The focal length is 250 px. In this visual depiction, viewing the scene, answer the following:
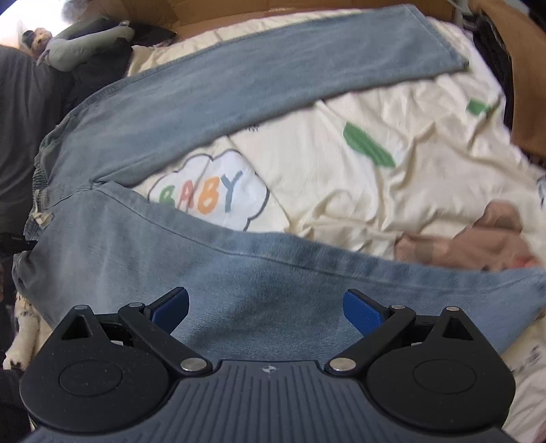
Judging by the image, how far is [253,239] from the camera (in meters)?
0.254

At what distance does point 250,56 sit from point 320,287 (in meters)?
0.386

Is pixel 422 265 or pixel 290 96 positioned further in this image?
pixel 290 96

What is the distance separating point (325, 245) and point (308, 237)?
0.020 metres

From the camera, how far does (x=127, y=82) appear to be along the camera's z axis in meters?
0.410

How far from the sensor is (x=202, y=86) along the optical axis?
14.12 inches

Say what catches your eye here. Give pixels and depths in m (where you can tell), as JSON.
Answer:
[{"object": "plush toy", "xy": [78, 47]}, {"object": "cream bed sheet", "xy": [409, 191], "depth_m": 0.238}, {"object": "brown garment", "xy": [526, 85]}]

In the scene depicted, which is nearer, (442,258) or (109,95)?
(442,258)

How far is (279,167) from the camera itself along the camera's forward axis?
0.291 m

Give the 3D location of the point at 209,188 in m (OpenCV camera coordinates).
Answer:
(-0.077, -0.052, 0.300)

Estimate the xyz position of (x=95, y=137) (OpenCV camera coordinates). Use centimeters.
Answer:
(-36.4, -19.2, 39.7)

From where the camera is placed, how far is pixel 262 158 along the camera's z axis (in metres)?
0.300

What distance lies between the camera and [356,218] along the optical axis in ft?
0.790

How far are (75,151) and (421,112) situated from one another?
2.096ft

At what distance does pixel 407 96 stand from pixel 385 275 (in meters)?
0.246

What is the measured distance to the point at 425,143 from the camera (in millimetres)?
251

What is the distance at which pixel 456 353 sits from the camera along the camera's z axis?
0.166ft

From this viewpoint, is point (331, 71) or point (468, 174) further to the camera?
point (331, 71)
